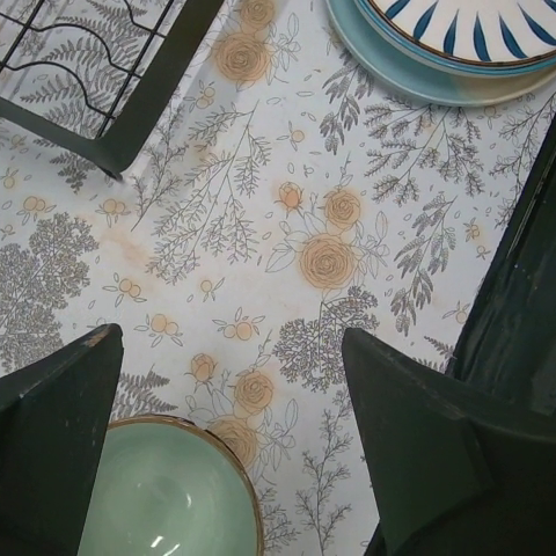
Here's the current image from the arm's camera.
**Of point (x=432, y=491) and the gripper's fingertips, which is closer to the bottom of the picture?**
Point (x=432, y=491).

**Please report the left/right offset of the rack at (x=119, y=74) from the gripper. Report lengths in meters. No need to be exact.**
Left: 0.09 meters.

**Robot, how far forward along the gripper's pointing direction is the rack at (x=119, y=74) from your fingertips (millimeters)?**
265 millimeters.

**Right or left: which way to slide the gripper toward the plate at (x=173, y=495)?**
Left.

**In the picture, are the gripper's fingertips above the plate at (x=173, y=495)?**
Yes.

